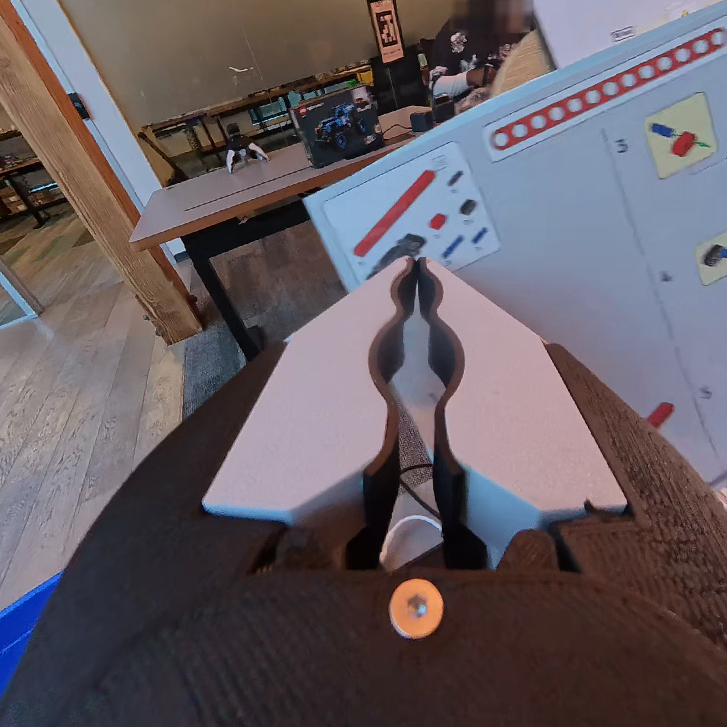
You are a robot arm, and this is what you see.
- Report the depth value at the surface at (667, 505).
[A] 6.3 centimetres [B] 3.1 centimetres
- [A]
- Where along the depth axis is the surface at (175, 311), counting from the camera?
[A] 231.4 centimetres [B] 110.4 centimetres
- [A]
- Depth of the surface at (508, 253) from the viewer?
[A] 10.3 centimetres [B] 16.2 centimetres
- [B]
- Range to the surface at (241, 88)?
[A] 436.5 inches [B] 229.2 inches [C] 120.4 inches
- [C]
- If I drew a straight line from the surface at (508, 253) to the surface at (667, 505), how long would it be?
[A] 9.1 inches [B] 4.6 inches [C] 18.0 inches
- [B]
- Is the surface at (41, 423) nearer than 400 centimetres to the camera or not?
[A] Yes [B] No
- [A]
